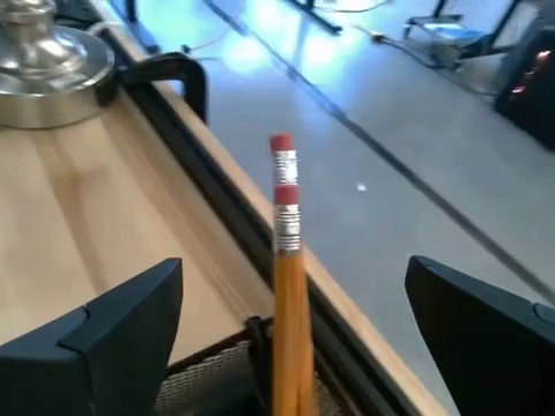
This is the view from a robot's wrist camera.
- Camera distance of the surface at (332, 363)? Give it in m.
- 0.212m
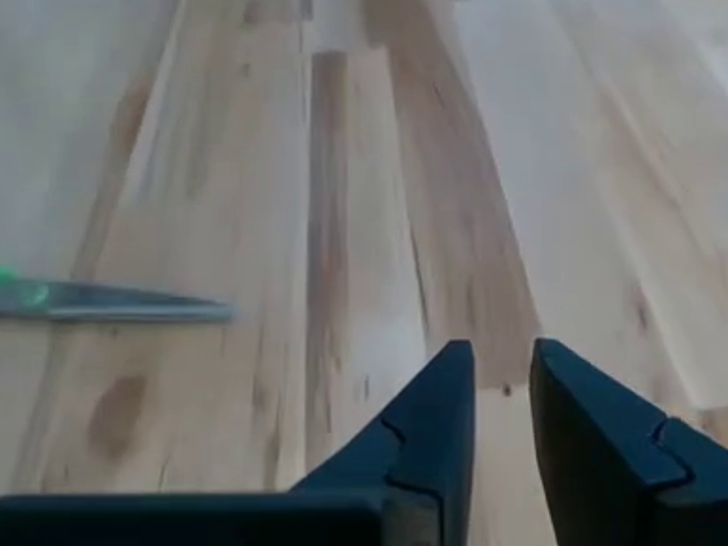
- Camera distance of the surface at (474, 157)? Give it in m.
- 0.288m
